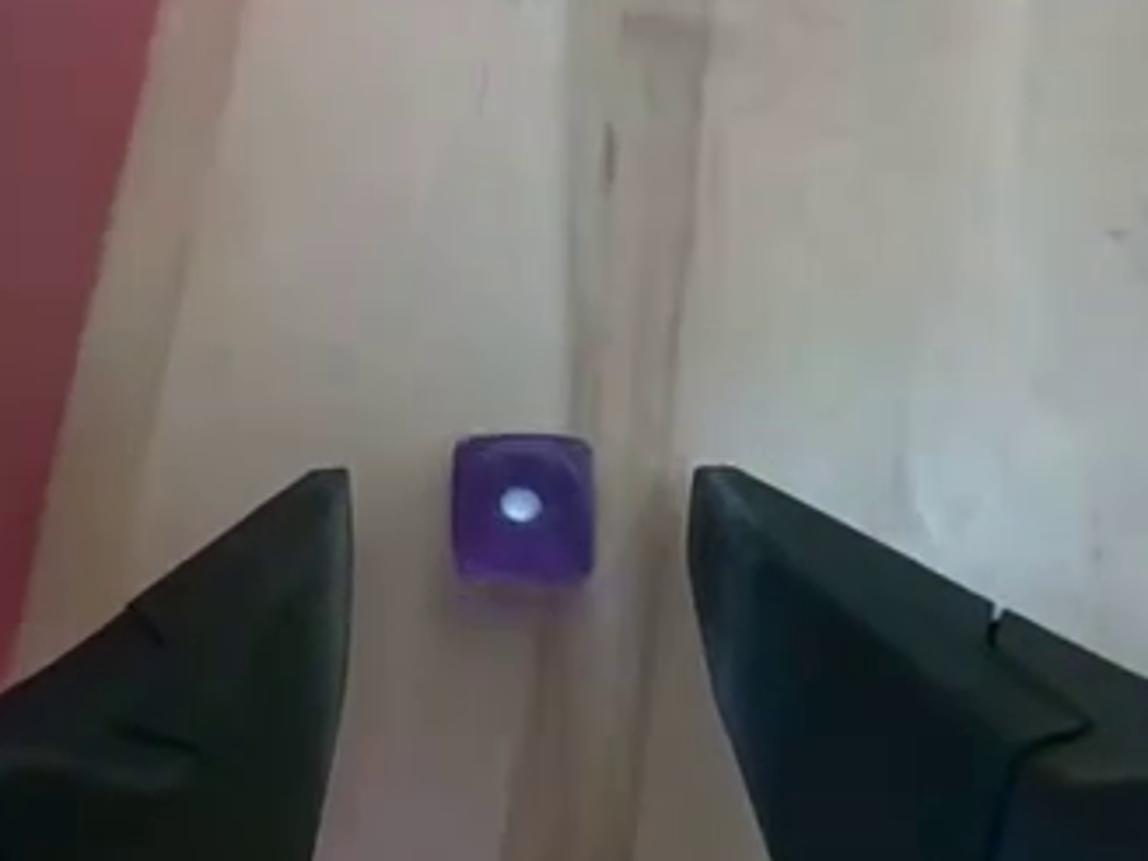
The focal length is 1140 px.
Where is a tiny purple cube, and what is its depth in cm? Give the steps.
Pixel: (519, 470)
Edges: (523, 435), (523, 582)
Apparent span = 582 − 435 = 147 px
Physical span ≈ 1.3 cm
Distance from the camera = focal length × physical span / apparent span = 1140 × 1.3 / 147 = 10.1 cm
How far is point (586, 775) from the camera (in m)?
0.109
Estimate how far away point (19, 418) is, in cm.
11.3
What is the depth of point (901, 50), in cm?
12.3
